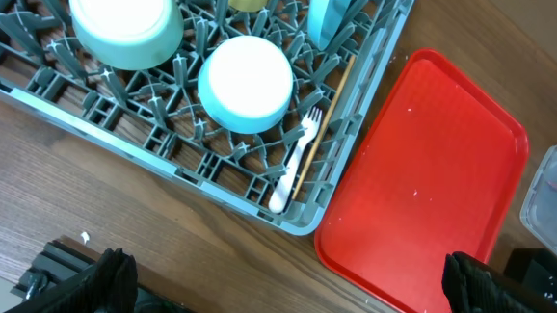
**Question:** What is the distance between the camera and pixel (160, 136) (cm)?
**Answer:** 40.7 cm

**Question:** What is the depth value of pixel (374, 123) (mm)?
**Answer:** 492 mm

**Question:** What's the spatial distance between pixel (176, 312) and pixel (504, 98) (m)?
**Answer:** 0.658 m

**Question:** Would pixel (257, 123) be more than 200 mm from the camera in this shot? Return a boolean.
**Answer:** true

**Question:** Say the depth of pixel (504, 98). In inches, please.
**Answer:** 22.8 in

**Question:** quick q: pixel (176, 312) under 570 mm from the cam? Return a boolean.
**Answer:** true

